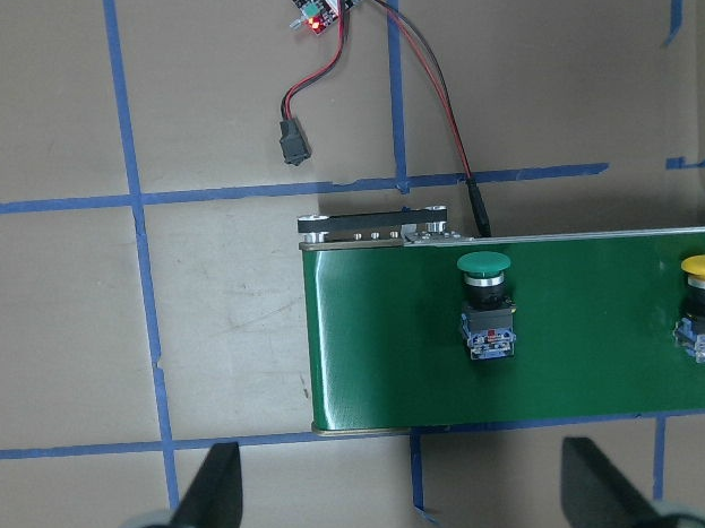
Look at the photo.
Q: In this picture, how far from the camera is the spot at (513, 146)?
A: Maybe 46.6cm.
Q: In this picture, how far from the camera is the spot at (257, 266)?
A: Maybe 48.4cm.
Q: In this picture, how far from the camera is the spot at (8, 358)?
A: Maybe 49.7cm.
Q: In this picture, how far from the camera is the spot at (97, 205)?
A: Maybe 47.4cm.
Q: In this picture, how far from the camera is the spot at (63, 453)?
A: Maybe 51.4cm.
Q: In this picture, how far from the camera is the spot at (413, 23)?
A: Maybe 44.8cm.
